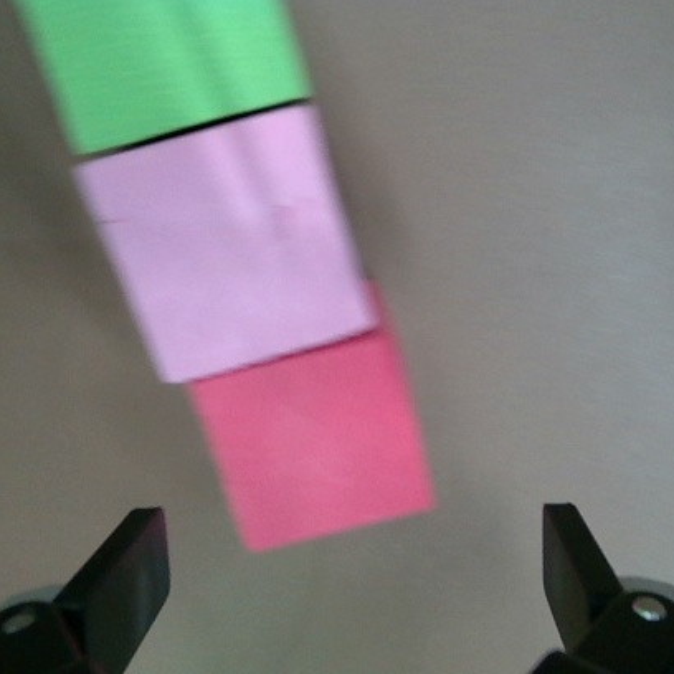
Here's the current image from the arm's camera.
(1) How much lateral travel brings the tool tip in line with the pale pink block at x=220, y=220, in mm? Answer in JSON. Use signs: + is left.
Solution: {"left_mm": 36}
